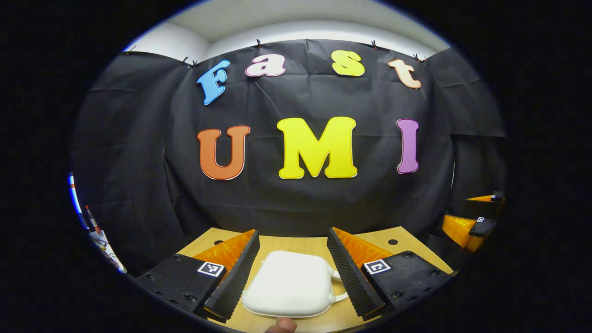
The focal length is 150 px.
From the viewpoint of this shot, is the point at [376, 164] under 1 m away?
yes

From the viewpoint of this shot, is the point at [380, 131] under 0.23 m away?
no

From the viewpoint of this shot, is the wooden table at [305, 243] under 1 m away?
yes

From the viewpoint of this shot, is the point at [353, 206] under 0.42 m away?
no

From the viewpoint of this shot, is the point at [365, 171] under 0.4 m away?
no

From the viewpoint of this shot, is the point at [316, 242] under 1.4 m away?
yes

